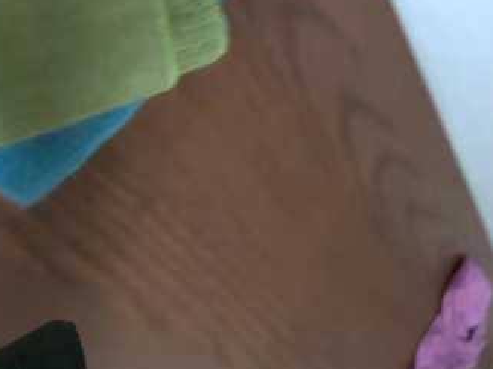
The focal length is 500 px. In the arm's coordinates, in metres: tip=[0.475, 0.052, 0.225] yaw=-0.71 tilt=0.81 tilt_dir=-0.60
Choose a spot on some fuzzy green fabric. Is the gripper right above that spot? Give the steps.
Fuzzy green fabric: at (15, 9)
Spot straight below the gripper: (12, 149)
Gap right in the image ≈ 0.008 m
Gap up in the image ≈ 0.053 m
Image right, in the arm's axes = (cos(yaw), sin(yaw)) = (cos(-0.71), sin(-0.71)) = (0.758, -0.652)
Image up, in the arm's axes = (-sin(yaw), cos(yaw)) = (0.652, 0.758)
Move = gap right × image right + gap up × image up = 0.008 × (0.758, -0.652) + 0.053 × (0.652, 0.758) = (0.041, 0.035) m
New position = tip + move = (0.475, 0.052) + (0.041, 0.035) = (0.516, 0.087) m
Length of the move = √(0.041² + 0.035²) = 0.054 m
Lined up (within 0.02 m)? 0.054 ≥ 0.02, so no
